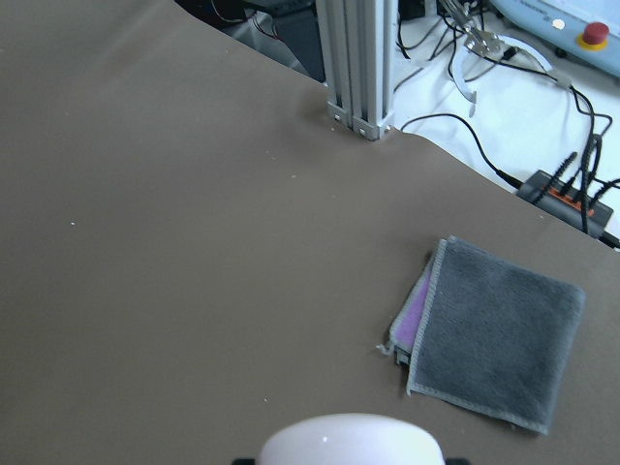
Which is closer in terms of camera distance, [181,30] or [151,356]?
[151,356]

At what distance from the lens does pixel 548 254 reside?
1.286 feet

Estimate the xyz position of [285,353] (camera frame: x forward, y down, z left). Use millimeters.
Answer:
(384, 105, 22)

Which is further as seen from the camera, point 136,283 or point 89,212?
point 89,212

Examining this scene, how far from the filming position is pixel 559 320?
356 millimetres

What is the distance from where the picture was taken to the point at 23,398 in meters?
0.395

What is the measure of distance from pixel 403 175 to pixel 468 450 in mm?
248

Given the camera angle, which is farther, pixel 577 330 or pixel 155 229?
pixel 155 229

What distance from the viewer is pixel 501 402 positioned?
33.6cm

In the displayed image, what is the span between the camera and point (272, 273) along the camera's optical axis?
0.419 m

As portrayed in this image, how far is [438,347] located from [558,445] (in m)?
0.107

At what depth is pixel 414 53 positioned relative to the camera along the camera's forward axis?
662 mm

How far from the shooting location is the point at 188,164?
49.2cm

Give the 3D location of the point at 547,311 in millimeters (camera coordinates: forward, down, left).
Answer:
(361, 65, -191)

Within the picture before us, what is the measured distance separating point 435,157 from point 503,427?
0.821 ft

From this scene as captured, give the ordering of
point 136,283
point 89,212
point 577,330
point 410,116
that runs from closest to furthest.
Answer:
point 577,330 < point 136,283 < point 89,212 < point 410,116

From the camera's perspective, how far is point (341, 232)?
42.8 cm

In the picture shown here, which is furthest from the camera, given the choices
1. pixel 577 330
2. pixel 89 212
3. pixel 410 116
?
pixel 410 116

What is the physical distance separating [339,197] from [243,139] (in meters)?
0.133

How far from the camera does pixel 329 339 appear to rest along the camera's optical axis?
38.5 centimetres

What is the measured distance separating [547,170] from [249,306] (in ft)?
1.300

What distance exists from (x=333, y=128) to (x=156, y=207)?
206mm

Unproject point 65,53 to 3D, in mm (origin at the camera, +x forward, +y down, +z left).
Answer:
(607, -241, 334)
